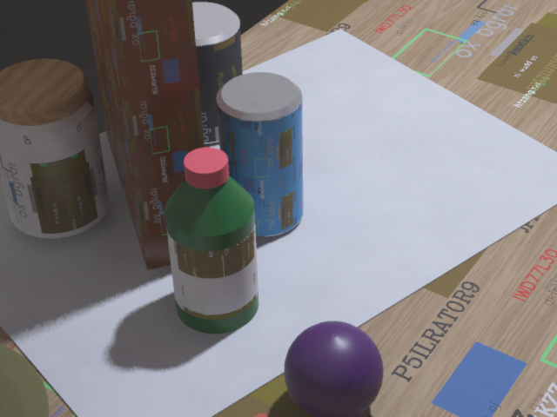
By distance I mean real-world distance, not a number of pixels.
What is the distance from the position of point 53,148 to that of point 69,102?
0.04 meters

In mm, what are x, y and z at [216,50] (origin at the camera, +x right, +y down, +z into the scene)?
(-53, -135, 916)

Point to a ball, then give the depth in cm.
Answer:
[333,370], 68.4 cm

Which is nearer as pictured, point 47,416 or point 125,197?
point 47,416

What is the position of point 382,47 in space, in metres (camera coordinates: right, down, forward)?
(0.108, -0.167, 1.108)

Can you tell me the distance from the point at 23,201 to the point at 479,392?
38.3 cm

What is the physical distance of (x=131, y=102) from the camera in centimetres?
74.8

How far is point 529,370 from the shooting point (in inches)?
29.84

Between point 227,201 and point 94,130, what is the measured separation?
6.55 inches

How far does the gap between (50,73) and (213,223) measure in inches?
8.12

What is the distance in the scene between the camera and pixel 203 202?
72.9 cm

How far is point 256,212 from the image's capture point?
33.59 inches

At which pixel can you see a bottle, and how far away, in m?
(212, 246), 0.737 m

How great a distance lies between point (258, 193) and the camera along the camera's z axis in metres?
0.84

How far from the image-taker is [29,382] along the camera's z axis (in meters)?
0.74

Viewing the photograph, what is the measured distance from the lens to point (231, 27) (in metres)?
0.92

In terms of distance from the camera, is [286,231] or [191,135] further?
[286,231]

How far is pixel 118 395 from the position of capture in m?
0.75
